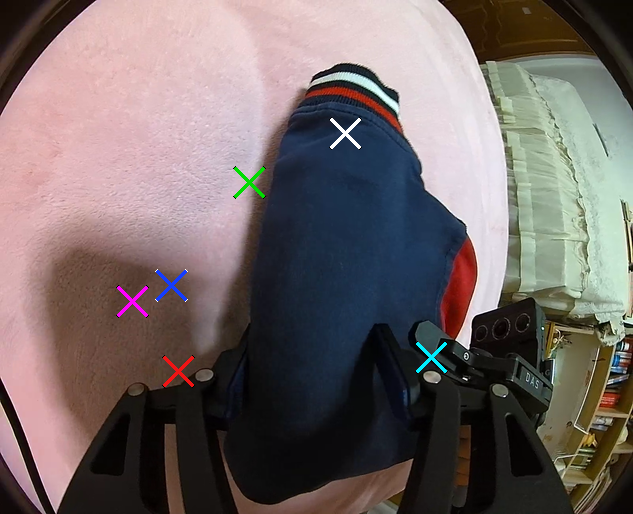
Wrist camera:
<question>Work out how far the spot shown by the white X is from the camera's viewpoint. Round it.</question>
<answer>11 centimetres</answer>
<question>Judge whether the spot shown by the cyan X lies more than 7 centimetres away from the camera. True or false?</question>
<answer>true</answer>
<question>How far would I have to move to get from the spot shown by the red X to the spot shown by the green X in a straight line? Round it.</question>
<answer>10 centimetres</answer>
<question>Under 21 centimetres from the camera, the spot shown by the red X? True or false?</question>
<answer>true</answer>
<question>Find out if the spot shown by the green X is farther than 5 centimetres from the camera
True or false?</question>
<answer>true</answer>
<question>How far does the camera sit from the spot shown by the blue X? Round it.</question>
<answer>10 centimetres</answer>
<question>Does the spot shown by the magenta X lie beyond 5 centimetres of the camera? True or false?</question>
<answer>true</answer>
